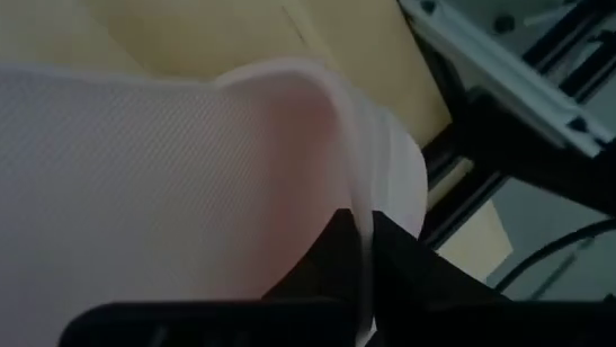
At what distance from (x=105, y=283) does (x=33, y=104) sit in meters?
0.094

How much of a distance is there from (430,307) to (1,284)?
0.214m

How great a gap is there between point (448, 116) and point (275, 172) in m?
0.170

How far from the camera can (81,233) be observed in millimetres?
188

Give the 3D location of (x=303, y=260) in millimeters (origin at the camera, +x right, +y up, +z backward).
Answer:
(-1, -17, -74)

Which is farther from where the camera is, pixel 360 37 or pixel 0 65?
pixel 360 37

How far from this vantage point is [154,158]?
0.185m

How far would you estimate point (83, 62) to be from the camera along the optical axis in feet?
0.593

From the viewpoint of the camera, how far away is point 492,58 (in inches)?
8.59

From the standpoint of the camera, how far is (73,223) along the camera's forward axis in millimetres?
187

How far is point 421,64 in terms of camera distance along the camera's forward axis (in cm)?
25.9

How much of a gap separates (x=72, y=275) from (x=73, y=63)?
4.16 inches

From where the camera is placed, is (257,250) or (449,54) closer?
(257,250)

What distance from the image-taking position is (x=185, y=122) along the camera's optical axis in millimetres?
183

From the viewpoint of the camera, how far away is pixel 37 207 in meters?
0.182

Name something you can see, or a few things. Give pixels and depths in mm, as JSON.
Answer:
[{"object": "pink slide", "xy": [315, 148], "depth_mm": 167}]

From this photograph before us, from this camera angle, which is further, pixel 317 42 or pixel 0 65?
pixel 317 42

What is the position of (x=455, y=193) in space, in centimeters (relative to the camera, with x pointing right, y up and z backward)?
(12.2, -1.6, -29.6)
